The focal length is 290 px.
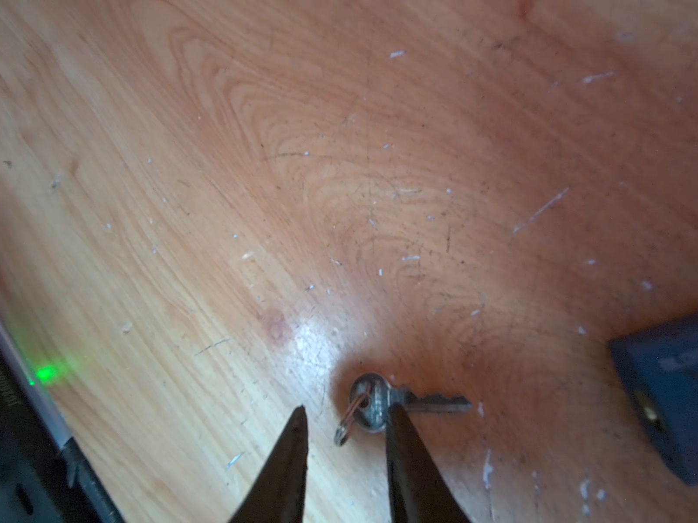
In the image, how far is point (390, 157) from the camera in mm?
110

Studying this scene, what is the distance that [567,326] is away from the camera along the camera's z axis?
9.7 cm

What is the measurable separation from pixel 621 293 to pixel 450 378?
5.9cm

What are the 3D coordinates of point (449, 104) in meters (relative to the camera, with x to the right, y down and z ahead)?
(0.037, -0.053, 0.105)

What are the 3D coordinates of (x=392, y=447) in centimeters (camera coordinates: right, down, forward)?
(1.2, 5.0, 8.6)

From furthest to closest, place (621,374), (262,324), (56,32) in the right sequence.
(56,32)
(262,324)
(621,374)

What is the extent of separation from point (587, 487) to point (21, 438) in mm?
248

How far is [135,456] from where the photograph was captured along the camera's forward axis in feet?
0.456

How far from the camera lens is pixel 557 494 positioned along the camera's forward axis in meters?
0.098

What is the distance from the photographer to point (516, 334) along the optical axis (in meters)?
0.100

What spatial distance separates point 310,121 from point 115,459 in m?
0.172

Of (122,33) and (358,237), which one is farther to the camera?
(122,33)

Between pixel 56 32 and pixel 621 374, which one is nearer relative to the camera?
pixel 621 374

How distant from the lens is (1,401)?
0.154 metres

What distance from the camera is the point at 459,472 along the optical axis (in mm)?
105

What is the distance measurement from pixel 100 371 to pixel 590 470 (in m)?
0.204

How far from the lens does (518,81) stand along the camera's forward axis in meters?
0.100
